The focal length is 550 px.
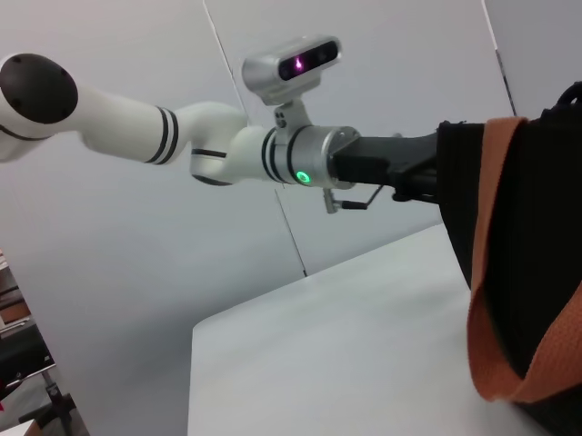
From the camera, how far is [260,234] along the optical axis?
0.830 m

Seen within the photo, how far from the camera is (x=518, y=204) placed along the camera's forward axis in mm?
308

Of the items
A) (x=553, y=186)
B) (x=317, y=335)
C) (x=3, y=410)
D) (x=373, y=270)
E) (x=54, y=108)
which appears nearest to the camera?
(x=553, y=186)

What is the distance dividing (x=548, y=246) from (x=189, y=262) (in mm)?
597

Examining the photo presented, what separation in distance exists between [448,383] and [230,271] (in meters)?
0.442

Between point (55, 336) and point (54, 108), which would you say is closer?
point (54, 108)

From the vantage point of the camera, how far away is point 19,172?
749 millimetres

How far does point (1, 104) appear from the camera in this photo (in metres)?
0.428

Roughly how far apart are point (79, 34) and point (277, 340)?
479 millimetres

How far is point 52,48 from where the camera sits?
28.91 inches

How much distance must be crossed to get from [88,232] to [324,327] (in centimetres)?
36.7

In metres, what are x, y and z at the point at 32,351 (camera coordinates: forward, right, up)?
(1.778, -0.847, -0.424)

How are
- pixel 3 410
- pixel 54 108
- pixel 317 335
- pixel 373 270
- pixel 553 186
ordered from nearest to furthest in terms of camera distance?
pixel 553 186 → pixel 54 108 → pixel 317 335 → pixel 373 270 → pixel 3 410

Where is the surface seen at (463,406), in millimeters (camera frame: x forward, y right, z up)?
(417, 125, -141)

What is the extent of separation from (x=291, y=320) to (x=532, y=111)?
1.597 ft

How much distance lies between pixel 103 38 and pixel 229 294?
400 millimetres

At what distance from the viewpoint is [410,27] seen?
2.721 ft

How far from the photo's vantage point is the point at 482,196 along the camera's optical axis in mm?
324

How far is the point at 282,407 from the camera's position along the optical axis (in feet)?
1.651

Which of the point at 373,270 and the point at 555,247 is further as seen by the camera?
the point at 373,270

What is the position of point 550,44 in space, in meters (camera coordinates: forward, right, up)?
(0.782, 0.356, 0.247)

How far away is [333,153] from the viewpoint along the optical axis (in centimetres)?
47.9

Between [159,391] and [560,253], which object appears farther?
[159,391]
